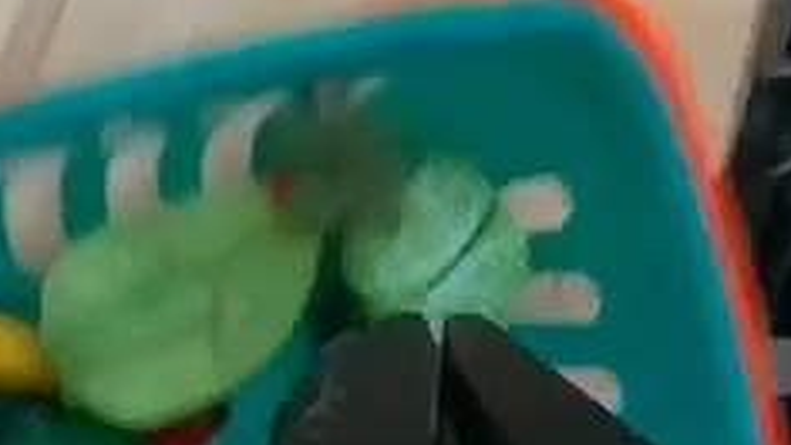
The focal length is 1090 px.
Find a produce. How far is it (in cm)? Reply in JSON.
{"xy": [173, 315], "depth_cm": 25.7}
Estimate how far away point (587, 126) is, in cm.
25.9
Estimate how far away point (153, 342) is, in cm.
25.6
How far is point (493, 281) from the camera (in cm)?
29.2
